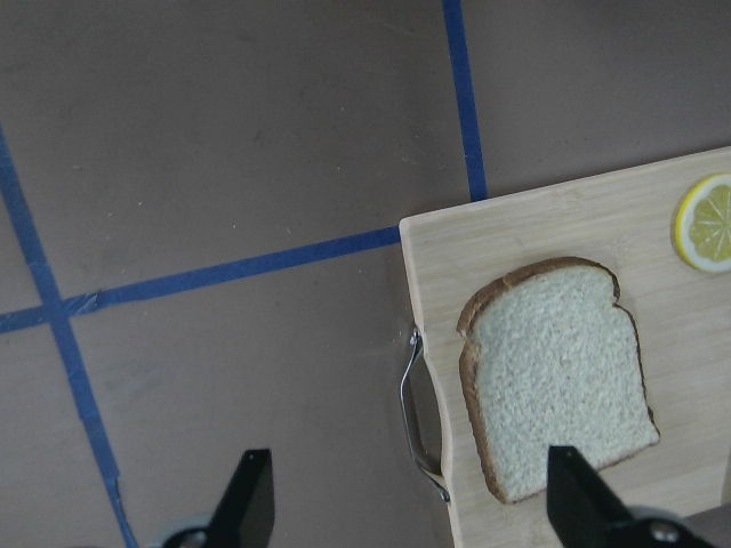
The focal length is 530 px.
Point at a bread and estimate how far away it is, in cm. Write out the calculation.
Position in the image: (552, 370)
Edge pixels: (465, 397), (638, 354)
Apparent span = sqrt((638 - 465)^2 + (397 - 354)^2) = 178 px
Physical span: about 10.5 cm
Distance from the camera = focal length * physical span / apparent span = 530 * 10.5 / 178 = 31.3 cm
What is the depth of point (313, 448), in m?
0.317
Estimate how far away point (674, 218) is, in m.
0.306
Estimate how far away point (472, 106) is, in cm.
28.8
